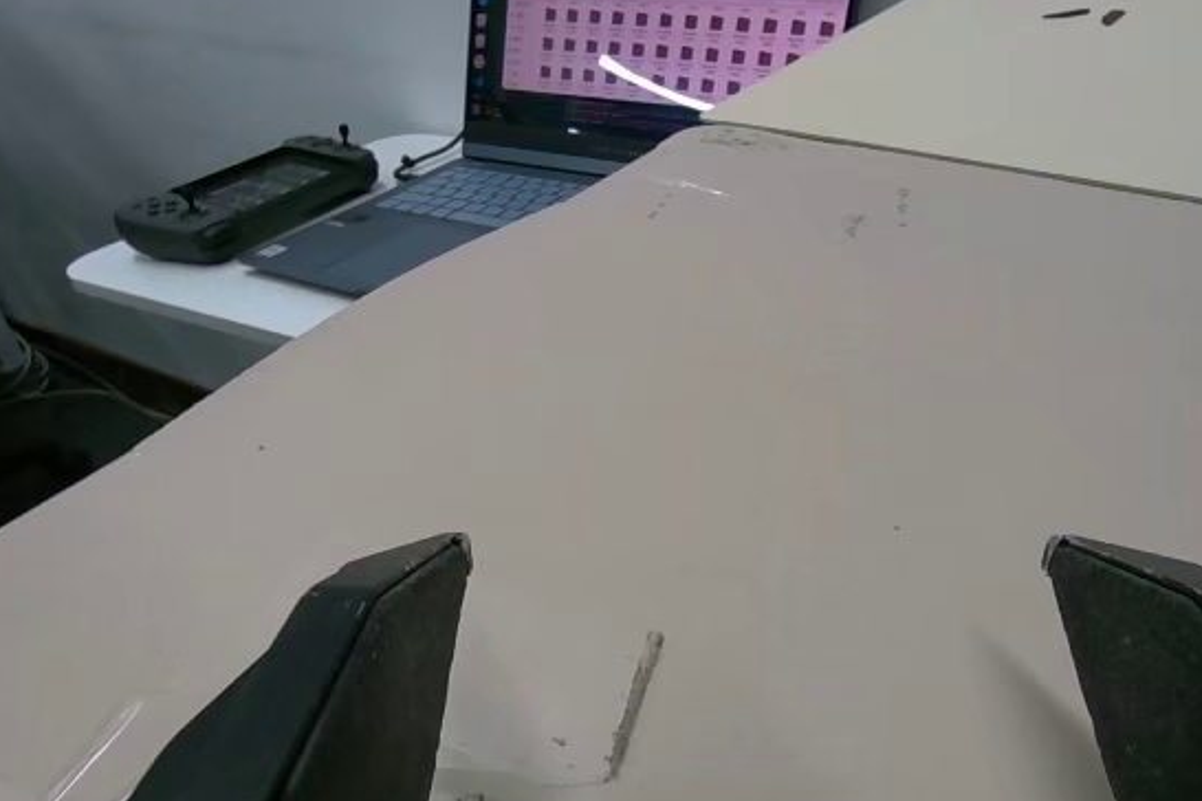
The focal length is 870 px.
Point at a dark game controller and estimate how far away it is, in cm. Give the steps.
Location: (243, 194)
Endpoints: (134, 250), (371, 154)
Span in pixels = sqrt((371 - 134)^2 + (250 - 154)^2) = 256 px
Actual span ≈ 20.5 cm
Distance from the camera = focal length * actual span / span in pixels = 870 * 20.5 / 256 = 69.7 cm
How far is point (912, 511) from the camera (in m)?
0.151
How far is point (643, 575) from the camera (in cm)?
14.0
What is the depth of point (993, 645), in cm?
12.7
